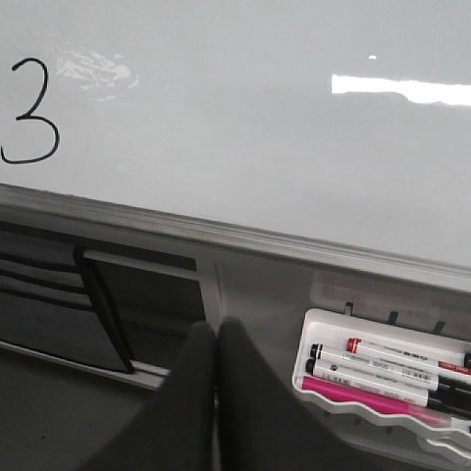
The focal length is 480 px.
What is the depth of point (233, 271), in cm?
46.4
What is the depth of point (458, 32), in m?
0.30
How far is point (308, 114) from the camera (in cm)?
33.6
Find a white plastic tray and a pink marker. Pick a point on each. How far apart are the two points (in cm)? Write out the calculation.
White plastic tray: pixel (327, 328), depth ~ 47.3 cm
Pink marker: pixel (340, 392), depth ~ 43.4 cm
Gap across the image ~ 5.0 cm
Depth gap = 47.3 - 43.4 = 3.9 cm
Total distance = sqrt(gap across the image**2 + depth gap**2) = sqrt(5.0**2 + 3.9**2) = 6.3 cm
